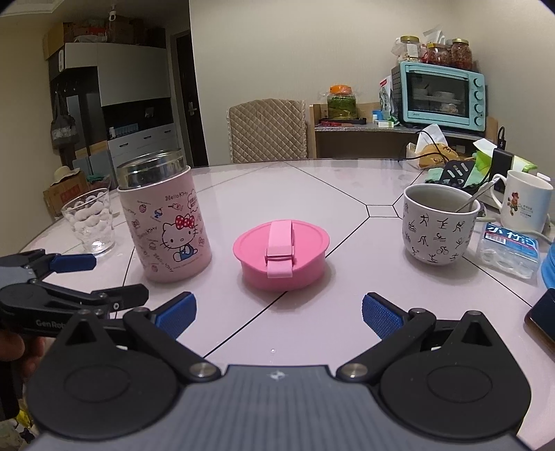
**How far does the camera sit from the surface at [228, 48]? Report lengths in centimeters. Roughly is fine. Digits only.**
119

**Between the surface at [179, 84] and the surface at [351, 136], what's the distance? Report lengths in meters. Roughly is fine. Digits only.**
2.53

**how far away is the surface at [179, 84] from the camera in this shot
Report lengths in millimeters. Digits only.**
2631

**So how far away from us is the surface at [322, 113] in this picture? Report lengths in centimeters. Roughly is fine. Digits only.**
120

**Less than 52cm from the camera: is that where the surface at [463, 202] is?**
Yes.

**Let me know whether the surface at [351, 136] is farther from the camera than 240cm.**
No.

